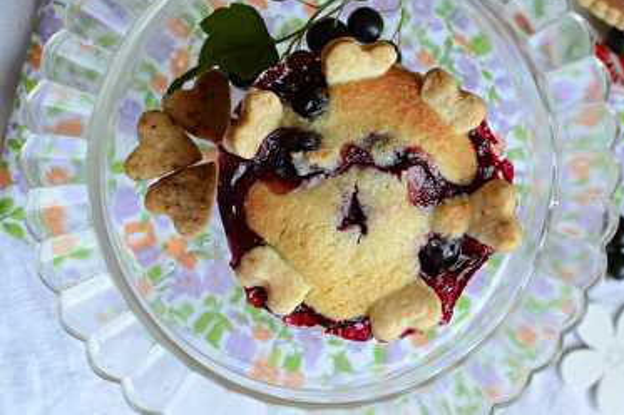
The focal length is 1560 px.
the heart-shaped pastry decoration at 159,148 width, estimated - 0.020 m
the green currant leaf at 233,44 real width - 0.022 m
